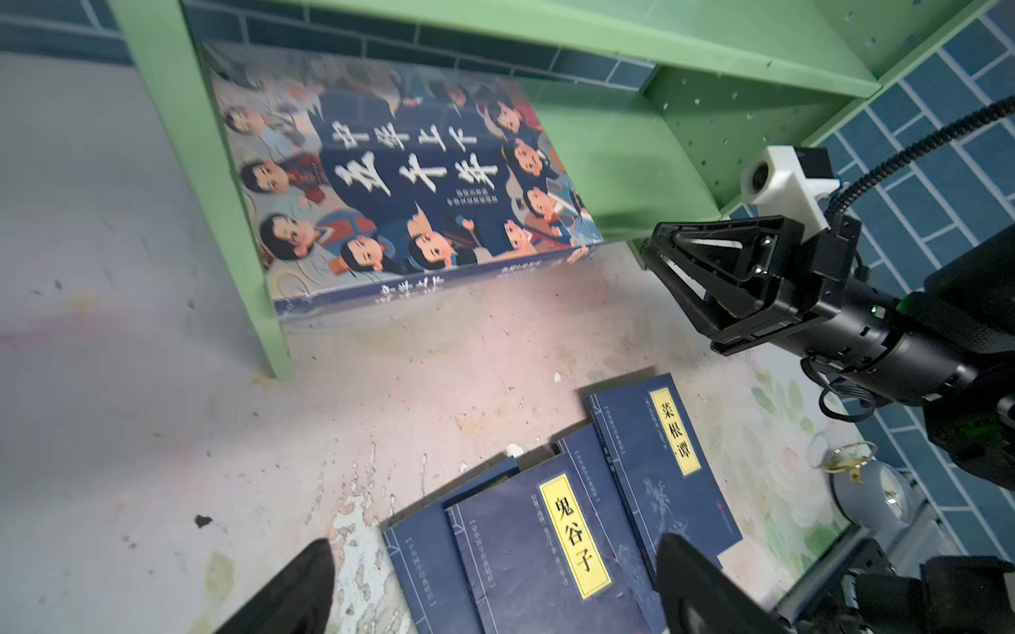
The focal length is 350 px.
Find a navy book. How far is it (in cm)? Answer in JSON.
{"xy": [547, 582], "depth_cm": 29.8}
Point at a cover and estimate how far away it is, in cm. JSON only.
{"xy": [407, 186], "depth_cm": 22.9}
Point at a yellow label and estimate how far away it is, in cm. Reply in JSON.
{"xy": [583, 558], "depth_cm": 31.4}
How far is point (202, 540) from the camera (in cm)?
24.5
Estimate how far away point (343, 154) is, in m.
0.220
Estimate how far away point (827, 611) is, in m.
0.415
